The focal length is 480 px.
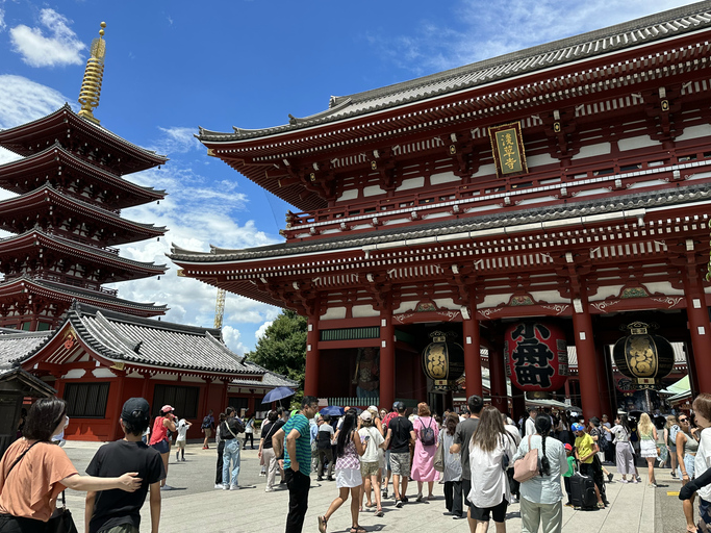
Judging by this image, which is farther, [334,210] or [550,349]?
[334,210]

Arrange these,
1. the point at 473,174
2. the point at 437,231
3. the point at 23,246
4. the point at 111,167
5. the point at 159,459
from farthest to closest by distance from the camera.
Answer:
1. the point at 111,167
2. the point at 23,246
3. the point at 473,174
4. the point at 437,231
5. the point at 159,459

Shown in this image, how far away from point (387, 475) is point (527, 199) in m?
8.88

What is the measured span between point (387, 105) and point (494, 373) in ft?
35.3

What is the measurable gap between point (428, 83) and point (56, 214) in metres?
27.4

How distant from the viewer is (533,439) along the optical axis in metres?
5.17

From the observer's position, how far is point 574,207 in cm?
1247

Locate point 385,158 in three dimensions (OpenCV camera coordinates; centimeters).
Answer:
(108, -380, 1673)

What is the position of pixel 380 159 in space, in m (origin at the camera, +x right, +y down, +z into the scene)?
(0.89, -3.75, 16.70)

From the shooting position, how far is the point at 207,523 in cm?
756

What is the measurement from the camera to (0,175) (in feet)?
117

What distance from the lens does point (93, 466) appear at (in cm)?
367

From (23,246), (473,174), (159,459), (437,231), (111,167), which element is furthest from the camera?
(111,167)

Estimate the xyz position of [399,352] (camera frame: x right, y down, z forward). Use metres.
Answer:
(1.72, 3.35, 18.51)

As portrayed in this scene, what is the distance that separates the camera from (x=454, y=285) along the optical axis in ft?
49.7

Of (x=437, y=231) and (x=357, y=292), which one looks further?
(x=357, y=292)

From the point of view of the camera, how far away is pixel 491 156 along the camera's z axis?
1579 centimetres

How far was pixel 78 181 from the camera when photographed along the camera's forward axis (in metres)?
35.4

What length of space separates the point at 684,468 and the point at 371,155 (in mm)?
12474

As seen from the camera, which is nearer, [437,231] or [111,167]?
[437,231]

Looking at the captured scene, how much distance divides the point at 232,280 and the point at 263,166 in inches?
181

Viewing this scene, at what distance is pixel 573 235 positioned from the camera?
12.1 meters

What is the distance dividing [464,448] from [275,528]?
10.3 ft
